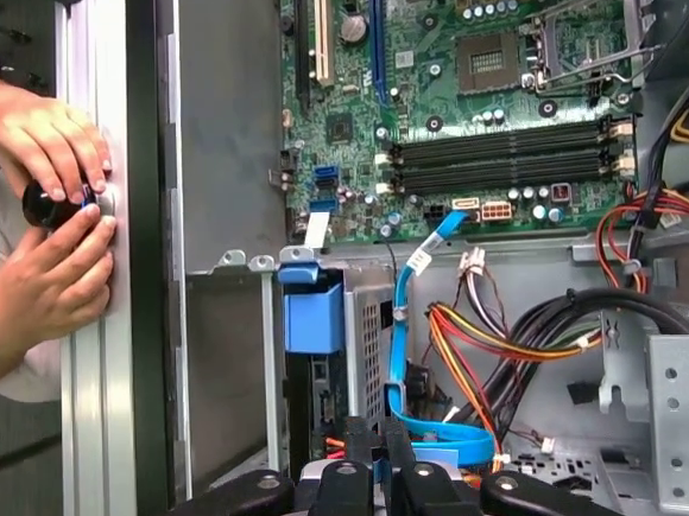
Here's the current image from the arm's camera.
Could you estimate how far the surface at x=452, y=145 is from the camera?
12.8 in

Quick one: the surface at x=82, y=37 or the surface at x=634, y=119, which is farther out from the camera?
the surface at x=82, y=37

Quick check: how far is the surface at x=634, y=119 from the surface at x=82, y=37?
19.9 in

